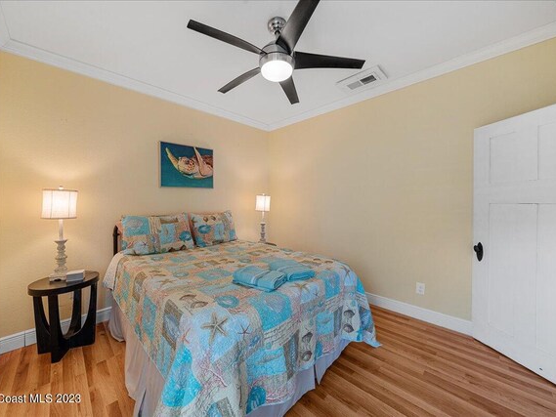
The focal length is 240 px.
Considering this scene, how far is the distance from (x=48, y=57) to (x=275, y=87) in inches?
88.4

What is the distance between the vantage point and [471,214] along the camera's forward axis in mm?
2357

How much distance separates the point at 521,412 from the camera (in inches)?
59.9

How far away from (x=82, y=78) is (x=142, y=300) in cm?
236

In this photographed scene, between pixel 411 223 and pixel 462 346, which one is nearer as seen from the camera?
pixel 462 346

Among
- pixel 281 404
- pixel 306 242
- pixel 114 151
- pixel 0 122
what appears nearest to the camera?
pixel 281 404

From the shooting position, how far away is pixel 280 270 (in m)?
1.75

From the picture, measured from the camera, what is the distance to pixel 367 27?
197cm

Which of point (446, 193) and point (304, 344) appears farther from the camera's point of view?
point (446, 193)

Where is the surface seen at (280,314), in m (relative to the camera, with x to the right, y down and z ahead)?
(0.01, 0.61, 1.38)

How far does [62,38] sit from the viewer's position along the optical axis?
200 cm

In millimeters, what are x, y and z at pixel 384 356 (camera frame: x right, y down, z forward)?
(882, 1236, 2021)

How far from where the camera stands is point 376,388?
1.68 metres

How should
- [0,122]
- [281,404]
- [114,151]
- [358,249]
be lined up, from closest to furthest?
[281,404]
[0,122]
[114,151]
[358,249]

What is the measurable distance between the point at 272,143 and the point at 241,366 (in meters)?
3.74

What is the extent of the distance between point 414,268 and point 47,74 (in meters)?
4.20

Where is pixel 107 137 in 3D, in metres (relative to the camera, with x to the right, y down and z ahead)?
(-1.86, -0.78, 2.56)

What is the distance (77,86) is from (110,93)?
29cm

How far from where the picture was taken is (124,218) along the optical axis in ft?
8.04

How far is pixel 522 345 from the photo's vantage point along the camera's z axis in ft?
6.38

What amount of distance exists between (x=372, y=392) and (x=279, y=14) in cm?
278

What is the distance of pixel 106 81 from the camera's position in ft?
8.30

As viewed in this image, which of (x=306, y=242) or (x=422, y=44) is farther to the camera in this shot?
(x=306, y=242)
